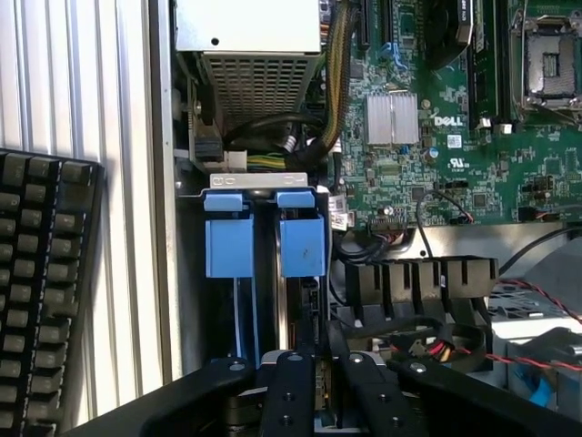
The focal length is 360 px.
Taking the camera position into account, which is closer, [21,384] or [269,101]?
[269,101]

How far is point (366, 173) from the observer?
0.311m

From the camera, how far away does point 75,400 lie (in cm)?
30.4

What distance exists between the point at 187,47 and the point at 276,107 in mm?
85

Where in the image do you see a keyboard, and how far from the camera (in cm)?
[45, 290], 27.3 cm

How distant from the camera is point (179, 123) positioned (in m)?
0.171

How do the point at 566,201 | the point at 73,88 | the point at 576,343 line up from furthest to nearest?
the point at 566,201 > the point at 73,88 > the point at 576,343

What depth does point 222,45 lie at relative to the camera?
153mm

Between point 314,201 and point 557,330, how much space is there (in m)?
0.157

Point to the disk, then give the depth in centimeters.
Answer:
(308, 308), 17.3 centimeters

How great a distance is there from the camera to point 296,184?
0.545 feet

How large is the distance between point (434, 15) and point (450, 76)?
0.192 ft

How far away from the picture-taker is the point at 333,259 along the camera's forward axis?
311mm

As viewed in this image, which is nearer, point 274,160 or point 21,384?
point 274,160

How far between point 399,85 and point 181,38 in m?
0.219

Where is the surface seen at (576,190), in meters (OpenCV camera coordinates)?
(0.268, -0.030, 0.332)

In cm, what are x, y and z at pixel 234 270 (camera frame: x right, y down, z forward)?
(-2.6, 2.2, 16.3)

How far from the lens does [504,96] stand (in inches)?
12.45

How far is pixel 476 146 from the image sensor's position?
0.321 meters
